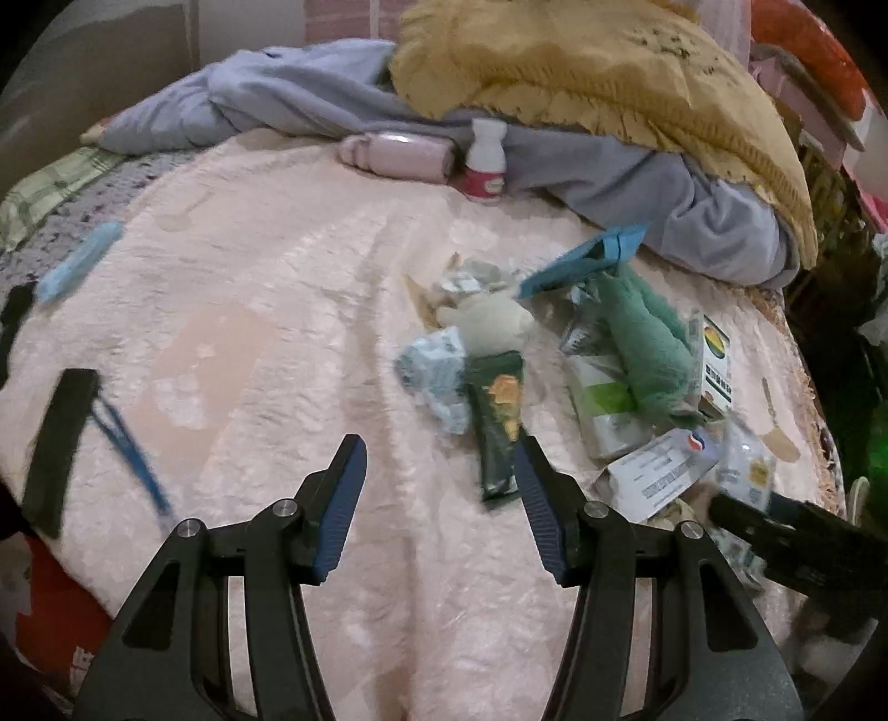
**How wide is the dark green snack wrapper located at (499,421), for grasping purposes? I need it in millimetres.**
28 millimetres

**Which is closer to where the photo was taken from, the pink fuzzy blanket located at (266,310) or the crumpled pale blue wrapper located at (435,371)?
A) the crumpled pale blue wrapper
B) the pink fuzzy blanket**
A

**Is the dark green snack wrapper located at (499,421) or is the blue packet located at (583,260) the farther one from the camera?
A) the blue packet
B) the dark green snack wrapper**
A

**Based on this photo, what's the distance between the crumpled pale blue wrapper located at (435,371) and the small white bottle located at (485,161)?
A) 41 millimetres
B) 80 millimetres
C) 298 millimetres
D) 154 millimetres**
C

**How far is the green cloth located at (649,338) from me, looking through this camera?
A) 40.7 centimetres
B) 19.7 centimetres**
B

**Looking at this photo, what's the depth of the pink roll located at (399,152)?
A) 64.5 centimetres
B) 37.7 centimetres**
B

